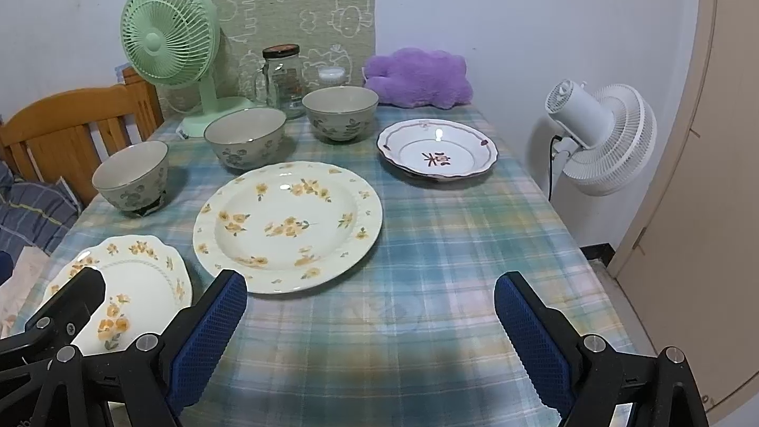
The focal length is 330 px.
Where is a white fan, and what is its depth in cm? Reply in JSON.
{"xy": [611, 126], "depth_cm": 57.6}
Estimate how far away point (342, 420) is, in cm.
19.2
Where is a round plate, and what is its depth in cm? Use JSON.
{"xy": [291, 226], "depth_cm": 36.3}
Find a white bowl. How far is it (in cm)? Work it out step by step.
Pixel: (344, 121)
Opposite edges: (307, 113), (374, 113)
Size in the image = 374 − 307 = 67 px
Actual size ≈ 10.3 cm
Depth = focal length × actual size ÷ size in the image = 330 × 10.3 ÷ 67 = 50.7 cm
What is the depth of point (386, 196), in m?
0.418
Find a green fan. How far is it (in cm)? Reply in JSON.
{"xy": [167, 23], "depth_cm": 41.0}
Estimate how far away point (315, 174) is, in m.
0.405
